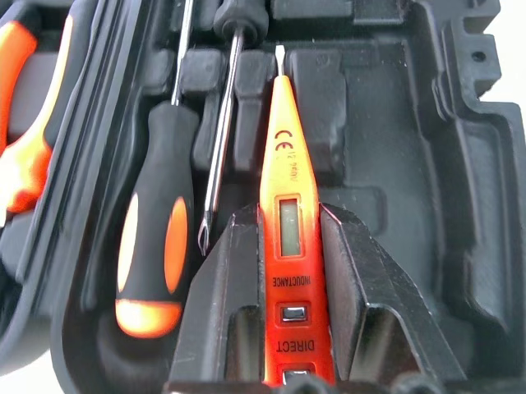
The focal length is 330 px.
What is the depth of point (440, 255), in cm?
11.2
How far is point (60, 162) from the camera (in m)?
0.117
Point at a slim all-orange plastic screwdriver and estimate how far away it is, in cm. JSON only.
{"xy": [289, 247], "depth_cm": 8.5}
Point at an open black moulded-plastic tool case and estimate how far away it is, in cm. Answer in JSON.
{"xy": [460, 164], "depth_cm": 10.7}
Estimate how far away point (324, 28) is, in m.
0.139
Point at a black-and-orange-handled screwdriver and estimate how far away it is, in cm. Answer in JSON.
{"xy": [157, 238], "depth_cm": 10.7}
